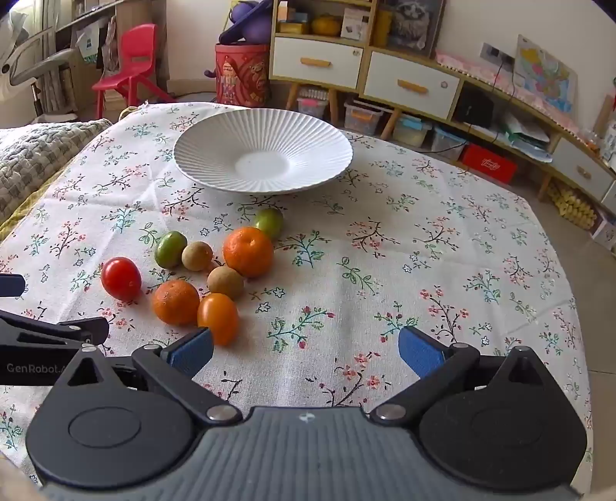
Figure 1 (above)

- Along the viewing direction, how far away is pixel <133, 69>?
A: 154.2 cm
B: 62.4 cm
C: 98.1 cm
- C
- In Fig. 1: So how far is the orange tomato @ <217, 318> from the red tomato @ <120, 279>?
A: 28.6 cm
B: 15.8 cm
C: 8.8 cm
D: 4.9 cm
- C
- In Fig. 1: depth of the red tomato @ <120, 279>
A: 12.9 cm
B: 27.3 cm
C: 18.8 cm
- C
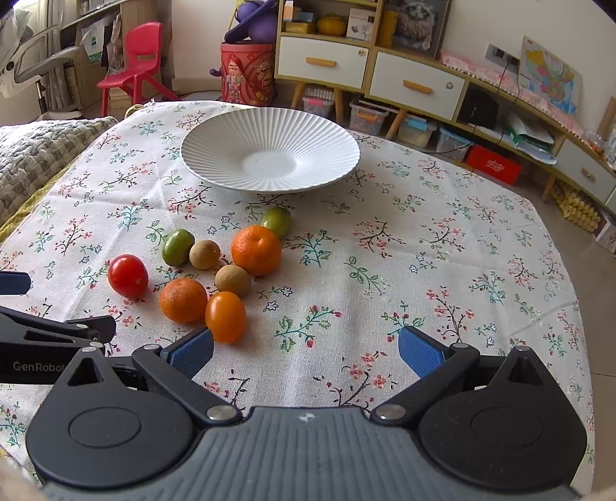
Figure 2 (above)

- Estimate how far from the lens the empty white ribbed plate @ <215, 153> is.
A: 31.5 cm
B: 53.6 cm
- A
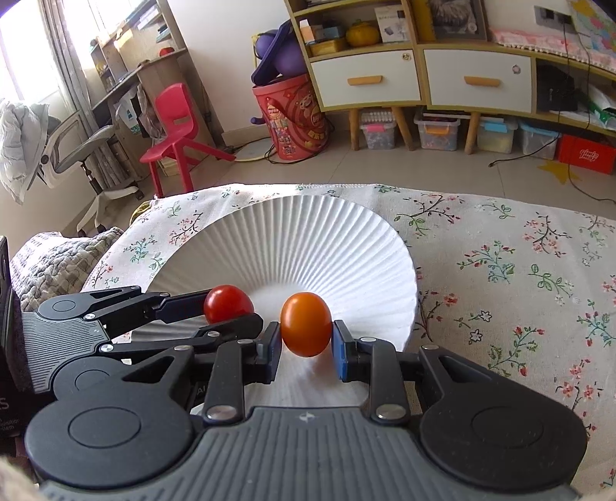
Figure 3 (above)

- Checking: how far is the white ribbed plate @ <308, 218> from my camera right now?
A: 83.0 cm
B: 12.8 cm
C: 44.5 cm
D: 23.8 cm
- D
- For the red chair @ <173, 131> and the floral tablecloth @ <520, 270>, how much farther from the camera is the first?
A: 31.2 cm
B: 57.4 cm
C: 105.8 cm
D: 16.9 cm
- C
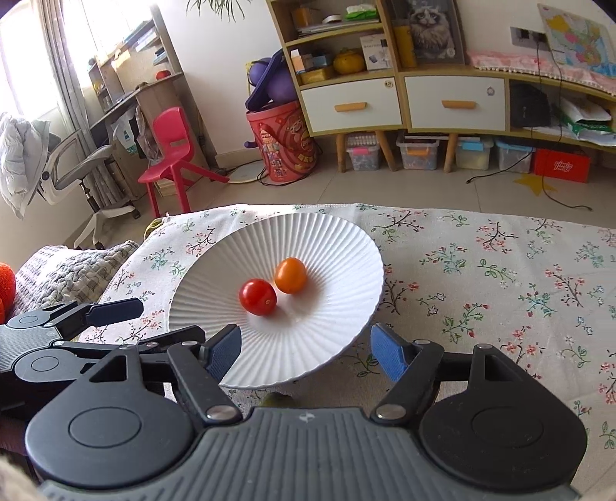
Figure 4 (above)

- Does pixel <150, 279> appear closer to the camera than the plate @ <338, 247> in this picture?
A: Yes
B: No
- B
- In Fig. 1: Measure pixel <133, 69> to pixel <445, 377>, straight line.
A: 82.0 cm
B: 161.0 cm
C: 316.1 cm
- B
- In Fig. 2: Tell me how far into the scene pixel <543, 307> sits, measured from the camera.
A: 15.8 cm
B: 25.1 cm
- B
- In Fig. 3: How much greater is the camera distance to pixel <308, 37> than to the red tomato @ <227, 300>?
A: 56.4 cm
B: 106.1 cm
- A
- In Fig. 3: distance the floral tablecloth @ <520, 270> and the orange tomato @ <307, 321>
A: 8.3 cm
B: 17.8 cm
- B
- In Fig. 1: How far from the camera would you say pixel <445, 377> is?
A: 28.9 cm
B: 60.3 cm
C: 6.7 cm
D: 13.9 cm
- C
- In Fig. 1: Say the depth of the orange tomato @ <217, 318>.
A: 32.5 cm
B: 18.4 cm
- B
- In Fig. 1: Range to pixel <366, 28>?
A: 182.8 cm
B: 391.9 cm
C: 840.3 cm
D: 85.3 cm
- D
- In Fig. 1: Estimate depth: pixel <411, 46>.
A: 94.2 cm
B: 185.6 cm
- A
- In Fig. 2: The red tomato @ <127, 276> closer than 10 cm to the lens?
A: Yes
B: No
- B
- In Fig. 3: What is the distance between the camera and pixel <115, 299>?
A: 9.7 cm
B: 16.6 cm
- B
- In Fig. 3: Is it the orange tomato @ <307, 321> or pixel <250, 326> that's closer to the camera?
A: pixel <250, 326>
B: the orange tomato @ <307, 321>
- B
